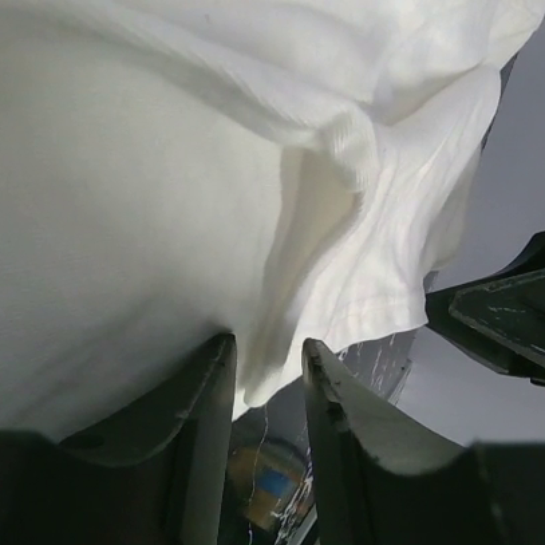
**Question:** I'm aiming for the white cloth at (117, 158): left or right from here?
**Answer:** left

